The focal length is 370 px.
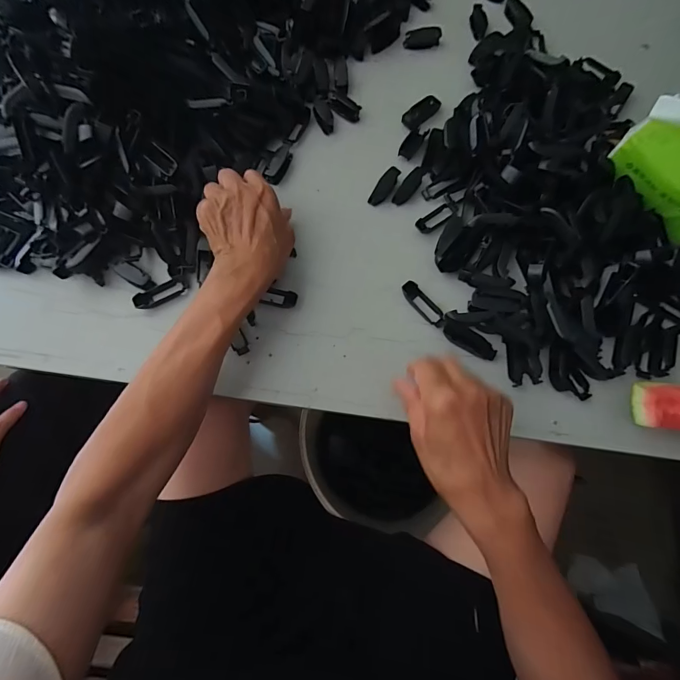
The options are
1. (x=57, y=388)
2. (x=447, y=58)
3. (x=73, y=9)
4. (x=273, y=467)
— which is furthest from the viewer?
(x=273, y=467)

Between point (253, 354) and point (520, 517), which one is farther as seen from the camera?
point (253, 354)

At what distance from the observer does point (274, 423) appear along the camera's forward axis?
90.9cm

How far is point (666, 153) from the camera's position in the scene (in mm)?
368

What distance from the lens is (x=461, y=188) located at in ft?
1.40

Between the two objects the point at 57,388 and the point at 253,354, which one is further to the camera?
the point at 57,388

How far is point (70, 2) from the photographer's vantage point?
352mm

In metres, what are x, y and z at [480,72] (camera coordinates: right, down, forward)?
(0.179, -0.340, 0.473)

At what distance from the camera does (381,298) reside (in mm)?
399

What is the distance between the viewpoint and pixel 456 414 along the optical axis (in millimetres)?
259

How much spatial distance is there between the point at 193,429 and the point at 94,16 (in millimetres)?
403

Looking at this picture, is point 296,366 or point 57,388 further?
point 57,388

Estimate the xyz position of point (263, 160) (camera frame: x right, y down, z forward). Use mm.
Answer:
(-92, -213, 444)

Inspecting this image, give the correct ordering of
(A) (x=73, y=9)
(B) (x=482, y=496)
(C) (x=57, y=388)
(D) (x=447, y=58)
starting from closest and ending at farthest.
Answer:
1. (B) (x=482, y=496)
2. (A) (x=73, y=9)
3. (C) (x=57, y=388)
4. (D) (x=447, y=58)

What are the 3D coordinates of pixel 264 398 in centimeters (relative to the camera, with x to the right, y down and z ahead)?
(-7.5, 5.8, 37.0)

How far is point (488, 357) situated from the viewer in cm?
37.2

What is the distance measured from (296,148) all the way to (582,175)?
0.32 m

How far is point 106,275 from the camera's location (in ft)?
1.33

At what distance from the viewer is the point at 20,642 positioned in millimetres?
182

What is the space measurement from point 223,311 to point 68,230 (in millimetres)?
209

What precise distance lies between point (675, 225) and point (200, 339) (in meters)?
0.50

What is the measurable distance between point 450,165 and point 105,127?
364mm

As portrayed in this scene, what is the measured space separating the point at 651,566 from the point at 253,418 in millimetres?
902
